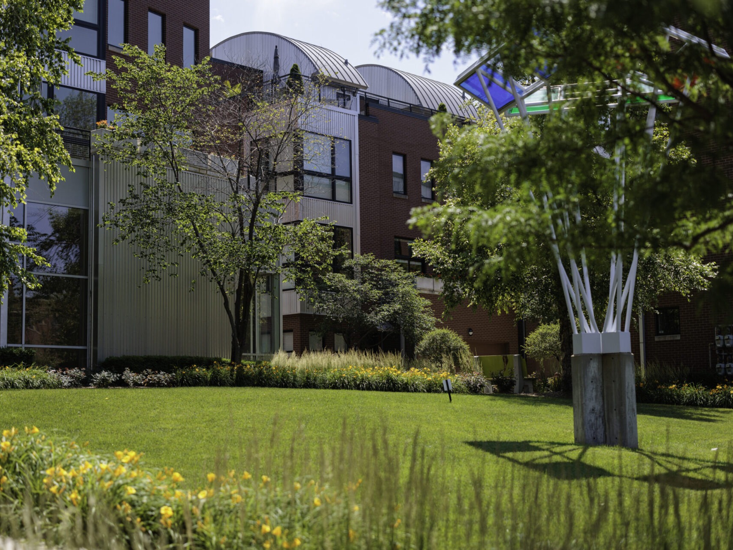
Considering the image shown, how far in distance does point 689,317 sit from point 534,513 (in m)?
22.9

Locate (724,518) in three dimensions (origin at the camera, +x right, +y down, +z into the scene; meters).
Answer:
(2.78, 1.89, 6.05)

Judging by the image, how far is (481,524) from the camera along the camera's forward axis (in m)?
3.83

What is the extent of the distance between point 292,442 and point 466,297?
22877 mm

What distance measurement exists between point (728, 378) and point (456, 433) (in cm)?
1488

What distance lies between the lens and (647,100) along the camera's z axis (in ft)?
14.6

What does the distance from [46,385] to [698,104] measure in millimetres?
15872

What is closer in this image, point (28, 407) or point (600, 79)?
point (600, 79)

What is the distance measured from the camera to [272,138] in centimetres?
2251

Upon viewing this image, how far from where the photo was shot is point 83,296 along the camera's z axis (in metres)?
21.3

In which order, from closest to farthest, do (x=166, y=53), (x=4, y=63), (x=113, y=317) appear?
(x=4, y=63), (x=113, y=317), (x=166, y=53)

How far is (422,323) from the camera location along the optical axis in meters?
28.8

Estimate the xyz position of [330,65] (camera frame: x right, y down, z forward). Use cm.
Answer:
(-157, -905, 3346)

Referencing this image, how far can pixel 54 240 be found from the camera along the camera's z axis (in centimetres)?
2084

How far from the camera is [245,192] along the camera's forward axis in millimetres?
22627

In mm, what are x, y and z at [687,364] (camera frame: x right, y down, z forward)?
(10289, 2878, 24977)

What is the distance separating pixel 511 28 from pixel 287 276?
57.6ft

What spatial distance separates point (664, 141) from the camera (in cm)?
1496

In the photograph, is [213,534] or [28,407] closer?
[213,534]

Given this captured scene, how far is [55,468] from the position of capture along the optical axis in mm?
6093

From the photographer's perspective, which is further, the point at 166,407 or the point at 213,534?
the point at 166,407

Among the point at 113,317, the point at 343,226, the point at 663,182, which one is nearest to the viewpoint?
the point at 663,182

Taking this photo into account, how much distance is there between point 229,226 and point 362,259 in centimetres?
707
